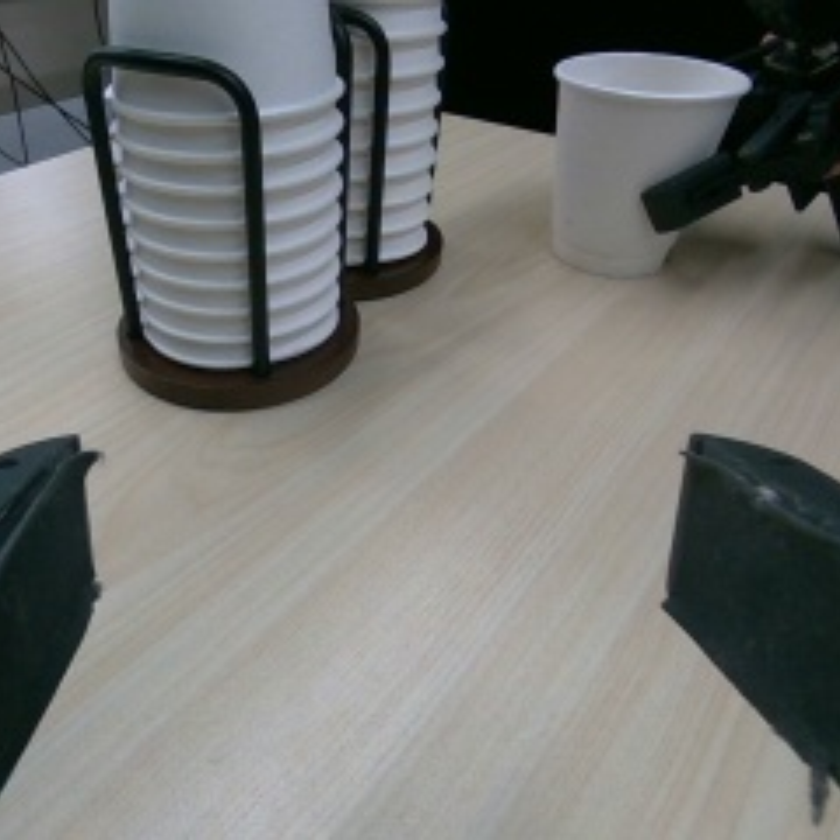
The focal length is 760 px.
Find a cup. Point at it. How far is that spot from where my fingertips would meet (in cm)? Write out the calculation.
Where the fingertips would meet: at (387, 471), depth ~ 11.4 cm
Cup: at (649, 103), depth ~ 33.1 cm
Ahead = object depth - fingertip depth = 33.1 - 11.4 = 21.7 cm
Right of the fingertips ~ 13.4 cm
Down from the fingertips ~ -14.7 cm
Straight-line distance = sqrt(ahead**2 + right**2 + down**2) = sqrt(21.7**2 + 13.4**2 + (-14.7)**2) = 29.4 cm
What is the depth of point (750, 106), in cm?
35.5
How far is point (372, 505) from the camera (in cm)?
25.3
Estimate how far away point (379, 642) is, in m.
0.212
